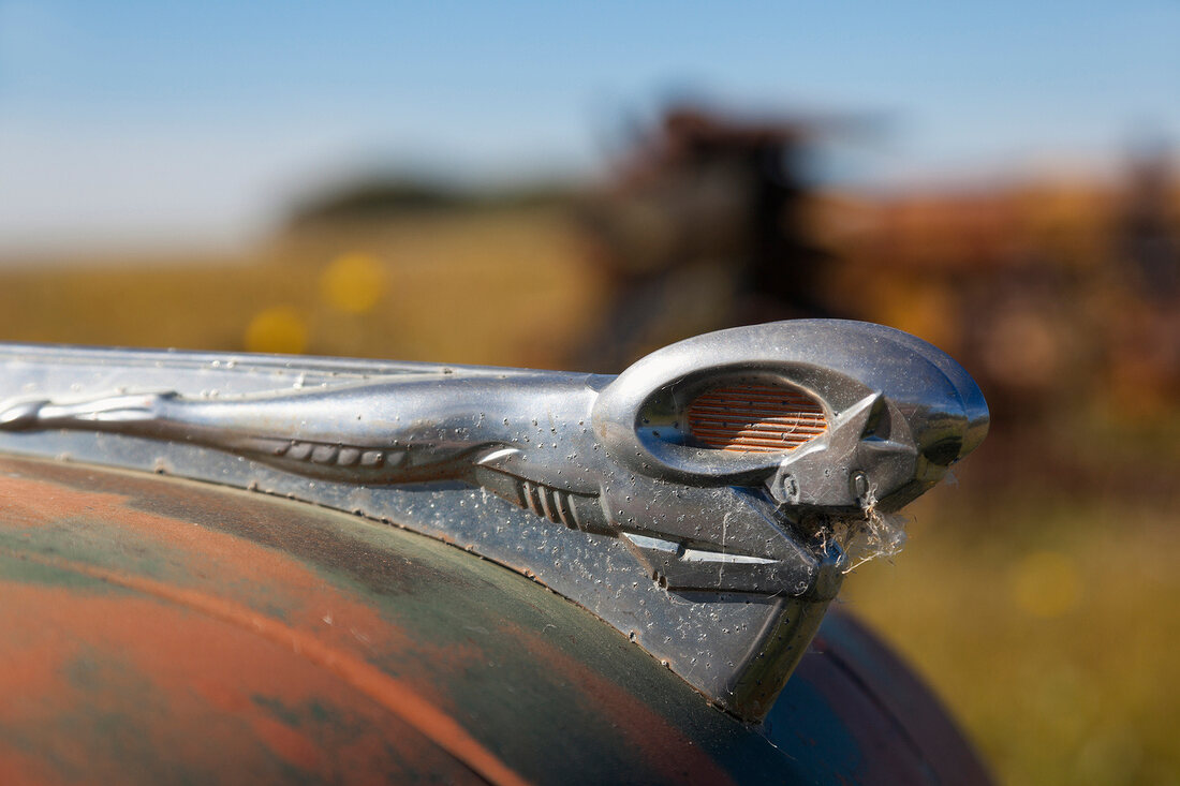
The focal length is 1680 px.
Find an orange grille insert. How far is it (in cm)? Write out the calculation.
Pixel: (755, 418)
Endpoints: (688, 418), (826, 419)
Span in pixels = sqrt((826 - 688)**2 + (419 - 418)**2) = 138 px
Actual span ~ 3.0 cm
Depth = focal length * actual span / span in pixels = 1680 * 3.0 / 138 = 36.5 cm
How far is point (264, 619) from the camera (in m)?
0.332
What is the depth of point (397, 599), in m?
0.354
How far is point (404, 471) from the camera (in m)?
0.393
